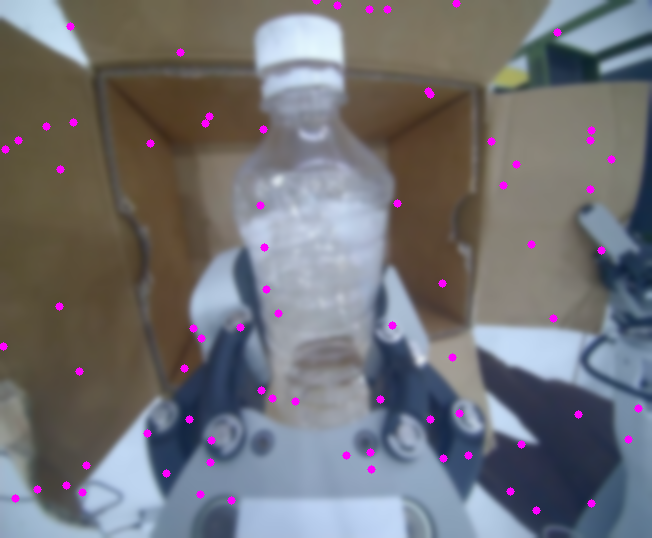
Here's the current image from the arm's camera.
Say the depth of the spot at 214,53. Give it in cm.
15.9 centimeters

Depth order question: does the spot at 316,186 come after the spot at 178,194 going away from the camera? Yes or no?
No

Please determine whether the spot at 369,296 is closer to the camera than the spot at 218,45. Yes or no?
Yes

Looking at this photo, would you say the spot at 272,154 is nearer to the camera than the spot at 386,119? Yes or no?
Yes

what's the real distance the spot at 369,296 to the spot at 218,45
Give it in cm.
19.4 centimeters

